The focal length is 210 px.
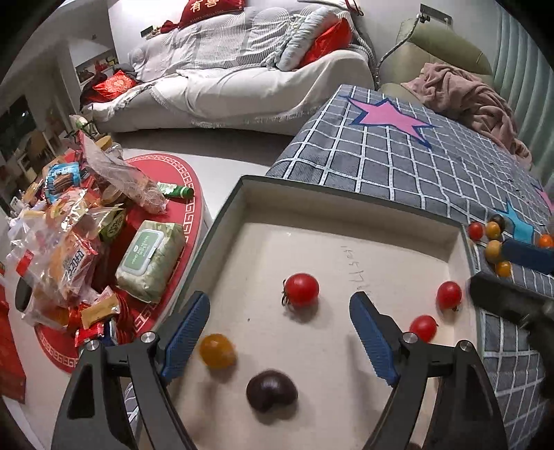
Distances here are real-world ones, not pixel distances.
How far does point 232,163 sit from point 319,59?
726 millimetres

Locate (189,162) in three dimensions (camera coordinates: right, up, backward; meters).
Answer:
(-0.558, 0.459, -1.187)

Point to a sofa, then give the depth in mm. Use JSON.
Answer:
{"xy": [242, 69], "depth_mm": 926}

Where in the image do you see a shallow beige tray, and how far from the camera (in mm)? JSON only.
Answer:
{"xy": [346, 196], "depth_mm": 164}

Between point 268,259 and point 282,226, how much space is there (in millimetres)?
34

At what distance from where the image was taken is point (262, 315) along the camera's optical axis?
5.52 inches

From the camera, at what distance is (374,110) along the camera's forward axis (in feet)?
1.162

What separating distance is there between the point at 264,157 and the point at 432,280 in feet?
3.604

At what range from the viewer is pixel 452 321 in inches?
4.92

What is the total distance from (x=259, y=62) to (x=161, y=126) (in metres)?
0.838

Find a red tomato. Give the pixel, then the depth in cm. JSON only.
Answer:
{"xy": [301, 290], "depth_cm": 13.1}

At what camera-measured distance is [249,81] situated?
0.842 meters

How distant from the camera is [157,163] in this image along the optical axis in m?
0.607

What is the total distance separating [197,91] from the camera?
0.944 metres

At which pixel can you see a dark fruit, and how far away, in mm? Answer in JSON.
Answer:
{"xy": [272, 395], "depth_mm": 91}

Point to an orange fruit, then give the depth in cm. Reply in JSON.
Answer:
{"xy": [216, 350], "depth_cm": 10.9}

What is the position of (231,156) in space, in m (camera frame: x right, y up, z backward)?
(-0.275, 0.461, -1.157)

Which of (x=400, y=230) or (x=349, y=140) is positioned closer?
(x=400, y=230)

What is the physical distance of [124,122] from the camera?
1.326m

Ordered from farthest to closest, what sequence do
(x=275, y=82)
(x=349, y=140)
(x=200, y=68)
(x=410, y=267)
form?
(x=200, y=68) → (x=275, y=82) → (x=349, y=140) → (x=410, y=267)

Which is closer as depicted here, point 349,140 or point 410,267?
point 410,267

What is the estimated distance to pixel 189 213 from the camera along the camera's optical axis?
0.463 m

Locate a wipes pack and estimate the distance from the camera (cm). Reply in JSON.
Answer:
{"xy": [149, 256], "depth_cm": 33.0}
